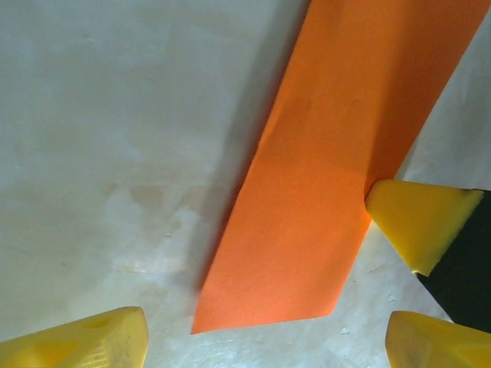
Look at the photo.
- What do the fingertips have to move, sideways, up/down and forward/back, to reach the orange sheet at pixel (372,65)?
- right by 1.7 inches; up by 2.5 inches; forward by 3.1 inches
